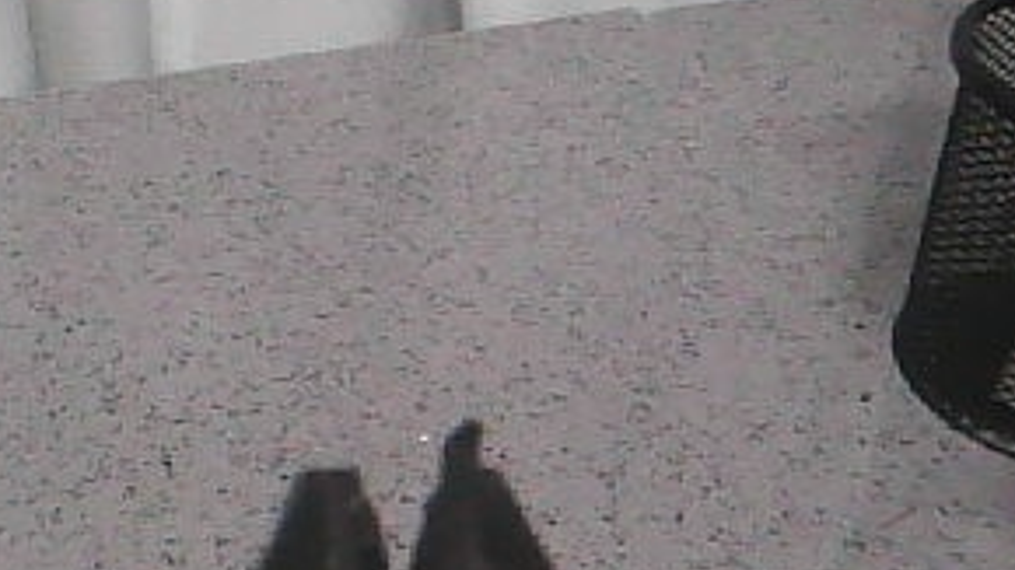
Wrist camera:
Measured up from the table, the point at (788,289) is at 0.00 m.
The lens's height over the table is 0.30 m.
